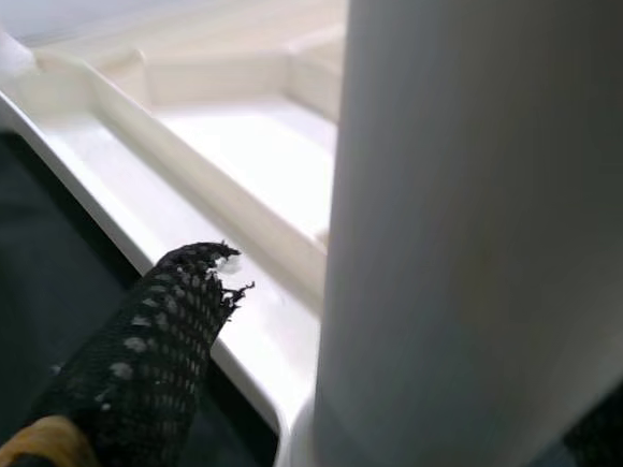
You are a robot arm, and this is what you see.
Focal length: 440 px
The image puts the point at [70, 234] at a depth of seven inches.
A straight line from the point at [128, 349] to the point at [112, 160] would be eight inches long.
The Euclidean distance from the point at [70, 234] to the point at [126, 323] measures six inches.
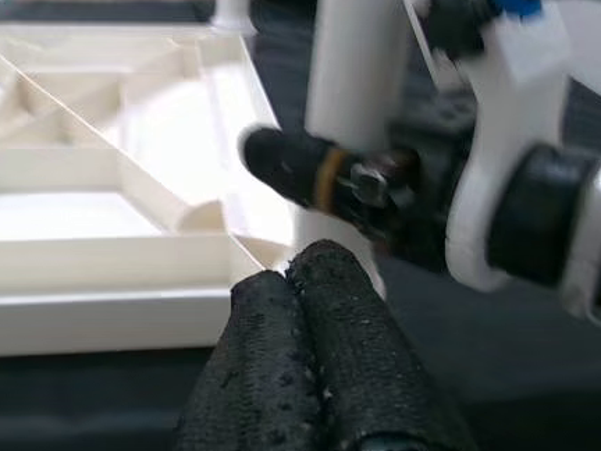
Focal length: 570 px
The image puts the point at [93, 245] at a depth of nine inches.
A straight line from the point at [35, 379] to the point at [309, 169] would be six inches long.
The Euclidean distance from the point at [93, 245] to the point at [49, 198] measures four inches.
